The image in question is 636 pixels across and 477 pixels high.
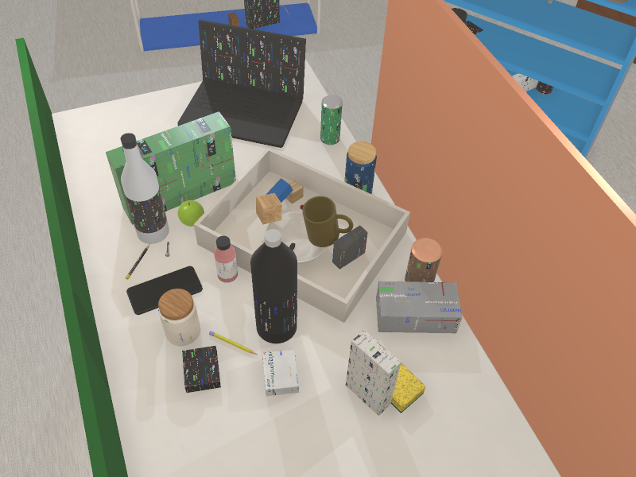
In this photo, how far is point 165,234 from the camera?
61.25 inches

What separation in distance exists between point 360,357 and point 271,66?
3.122 ft

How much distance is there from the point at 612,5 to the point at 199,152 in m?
1.54

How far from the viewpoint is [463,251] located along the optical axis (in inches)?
77.19

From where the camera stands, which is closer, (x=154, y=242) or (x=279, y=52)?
(x=154, y=242)

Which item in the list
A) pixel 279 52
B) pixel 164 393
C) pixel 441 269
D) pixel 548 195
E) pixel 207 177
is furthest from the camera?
pixel 441 269

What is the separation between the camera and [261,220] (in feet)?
5.03

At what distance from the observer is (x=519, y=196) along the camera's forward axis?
1.59m

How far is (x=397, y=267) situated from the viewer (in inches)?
60.04

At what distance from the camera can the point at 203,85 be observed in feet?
6.22

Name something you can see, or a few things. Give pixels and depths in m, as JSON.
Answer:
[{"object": "box", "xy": [201, 369], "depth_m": 1.322}]

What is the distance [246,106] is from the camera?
1.84 meters

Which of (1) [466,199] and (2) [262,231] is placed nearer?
(2) [262,231]

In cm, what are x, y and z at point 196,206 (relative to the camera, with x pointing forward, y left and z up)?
(155.4, 28.6, 7.6)

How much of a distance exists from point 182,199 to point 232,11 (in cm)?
207.7

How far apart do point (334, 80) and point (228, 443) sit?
2.17 meters

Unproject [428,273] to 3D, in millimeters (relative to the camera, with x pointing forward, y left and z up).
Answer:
(1423, -238, -77)

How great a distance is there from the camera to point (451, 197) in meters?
1.94
